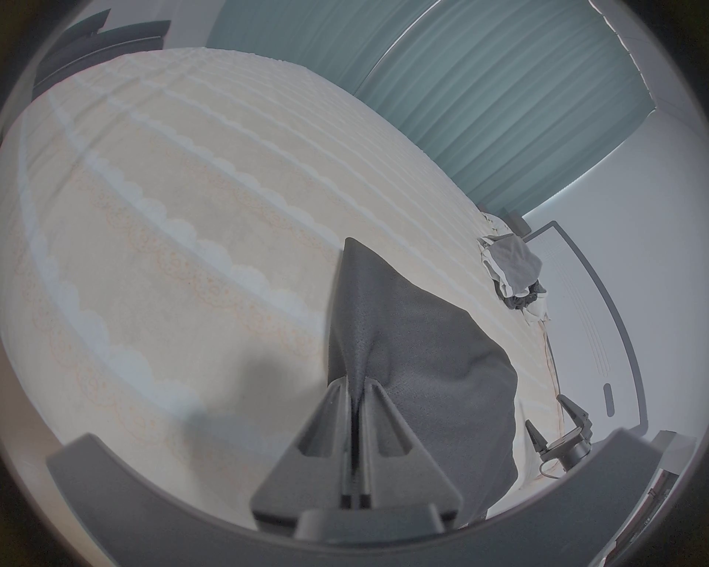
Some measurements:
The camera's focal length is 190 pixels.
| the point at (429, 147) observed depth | 1216 mm |
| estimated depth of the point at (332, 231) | 172 mm |
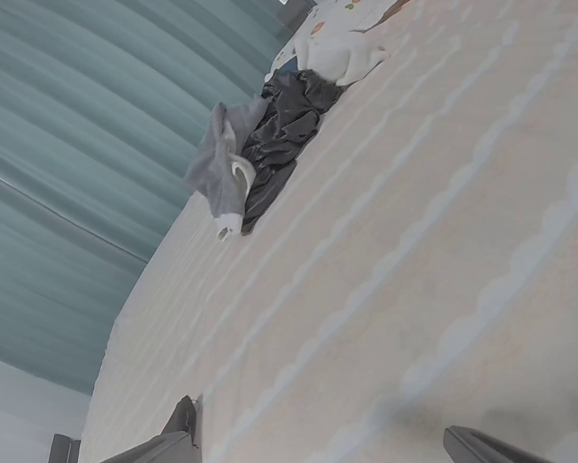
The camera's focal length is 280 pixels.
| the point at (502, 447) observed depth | 50 mm |
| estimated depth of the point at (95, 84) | 1288 mm |
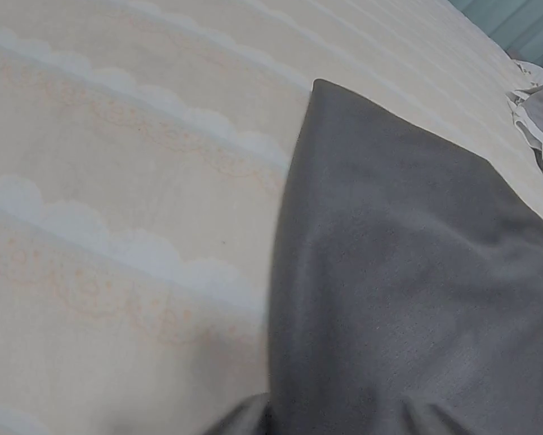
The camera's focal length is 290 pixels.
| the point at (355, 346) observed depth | 108 mm |
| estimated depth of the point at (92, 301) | 93 mm |
